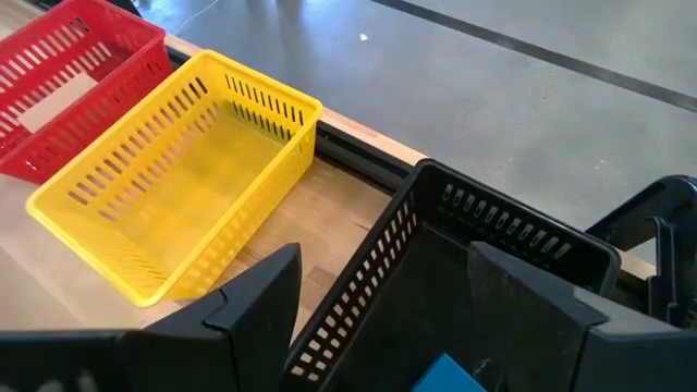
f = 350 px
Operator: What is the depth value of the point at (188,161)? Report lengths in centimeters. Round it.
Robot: 28 cm
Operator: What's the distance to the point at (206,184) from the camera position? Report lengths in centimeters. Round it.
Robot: 27 cm
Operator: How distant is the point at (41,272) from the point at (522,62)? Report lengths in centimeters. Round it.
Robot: 162 cm
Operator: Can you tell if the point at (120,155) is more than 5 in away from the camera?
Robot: yes
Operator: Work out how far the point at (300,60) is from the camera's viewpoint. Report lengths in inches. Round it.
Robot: 59 in
